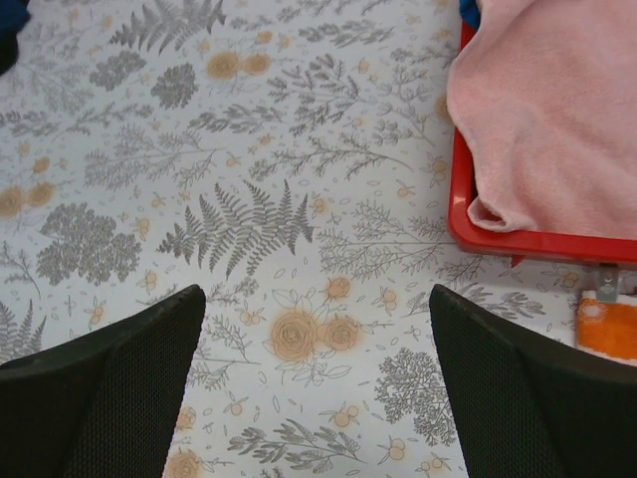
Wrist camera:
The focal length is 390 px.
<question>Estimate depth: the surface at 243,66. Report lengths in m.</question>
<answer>0.438 metres</answer>
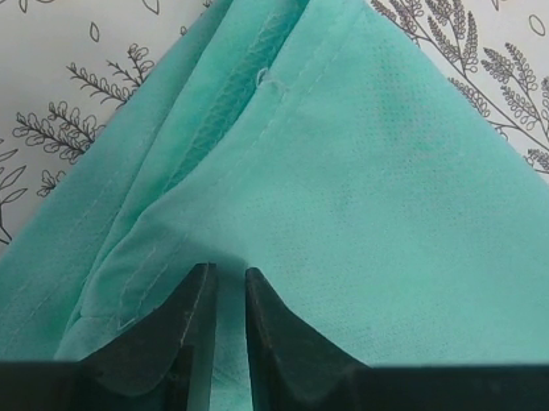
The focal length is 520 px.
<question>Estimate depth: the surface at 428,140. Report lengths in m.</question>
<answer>0.165 metres</answer>
